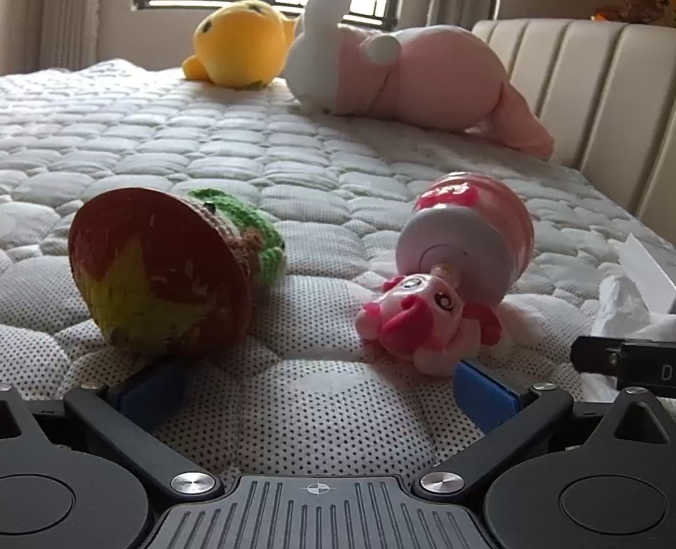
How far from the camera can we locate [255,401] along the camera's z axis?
150 mm

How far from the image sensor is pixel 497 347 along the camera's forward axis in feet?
0.670

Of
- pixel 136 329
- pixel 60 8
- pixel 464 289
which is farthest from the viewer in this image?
pixel 60 8

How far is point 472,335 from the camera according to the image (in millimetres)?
183

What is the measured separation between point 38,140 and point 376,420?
483 millimetres

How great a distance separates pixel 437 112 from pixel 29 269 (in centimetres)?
65.6

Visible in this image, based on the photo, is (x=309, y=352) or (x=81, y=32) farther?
(x=81, y=32)

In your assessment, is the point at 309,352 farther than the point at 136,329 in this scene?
Yes

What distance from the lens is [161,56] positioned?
68.97 inches

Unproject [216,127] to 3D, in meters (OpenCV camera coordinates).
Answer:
(-0.158, -0.193, 0.516)

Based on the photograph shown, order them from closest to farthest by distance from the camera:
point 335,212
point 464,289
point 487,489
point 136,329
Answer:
point 487,489, point 136,329, point 464,289, point 335,212

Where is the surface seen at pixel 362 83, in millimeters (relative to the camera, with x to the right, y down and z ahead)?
(42, -305, 632)

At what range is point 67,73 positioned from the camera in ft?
3.126

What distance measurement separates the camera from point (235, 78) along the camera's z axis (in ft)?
2.698

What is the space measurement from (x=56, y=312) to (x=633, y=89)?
0.809 metres

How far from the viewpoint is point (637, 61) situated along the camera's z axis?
52.2 cm

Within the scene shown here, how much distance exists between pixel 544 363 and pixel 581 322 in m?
0.055

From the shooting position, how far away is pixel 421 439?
14.6cm

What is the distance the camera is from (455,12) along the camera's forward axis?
5.411ft

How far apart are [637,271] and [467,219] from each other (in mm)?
217

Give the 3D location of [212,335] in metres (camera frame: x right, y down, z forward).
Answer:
(-0.042, 0.021, 0.139)

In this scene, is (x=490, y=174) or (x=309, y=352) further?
(x=490, y=174)

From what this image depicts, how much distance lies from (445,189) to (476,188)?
0.055ft
